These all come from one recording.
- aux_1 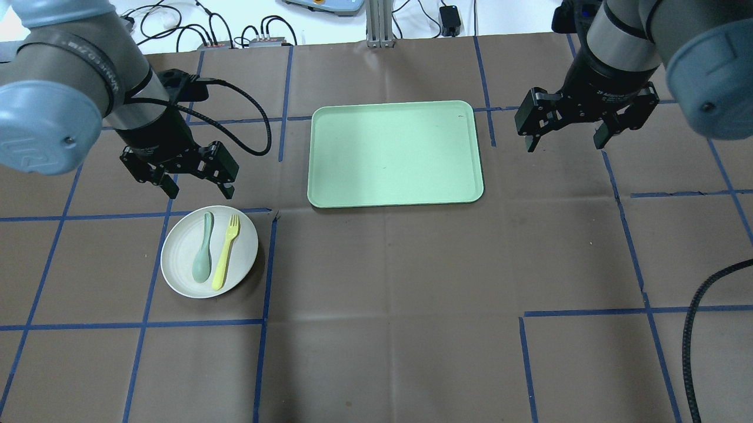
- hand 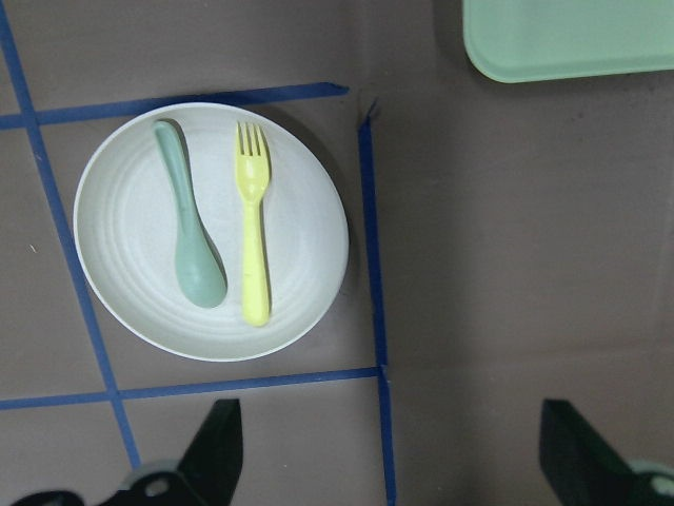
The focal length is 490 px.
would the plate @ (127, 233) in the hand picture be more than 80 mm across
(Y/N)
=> Y.
